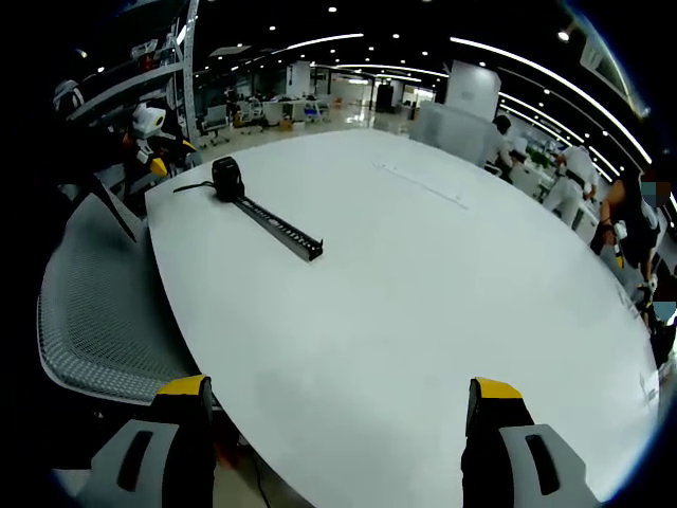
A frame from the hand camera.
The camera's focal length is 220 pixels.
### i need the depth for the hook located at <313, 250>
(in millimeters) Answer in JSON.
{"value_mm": 295}

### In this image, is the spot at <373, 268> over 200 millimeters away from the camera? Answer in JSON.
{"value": true}

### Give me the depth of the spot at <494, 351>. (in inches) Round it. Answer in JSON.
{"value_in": 8}

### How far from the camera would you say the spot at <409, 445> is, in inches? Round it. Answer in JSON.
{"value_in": 6}

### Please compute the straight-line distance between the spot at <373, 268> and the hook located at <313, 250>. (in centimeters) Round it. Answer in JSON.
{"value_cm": 8}

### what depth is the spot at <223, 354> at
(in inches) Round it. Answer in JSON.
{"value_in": 8}

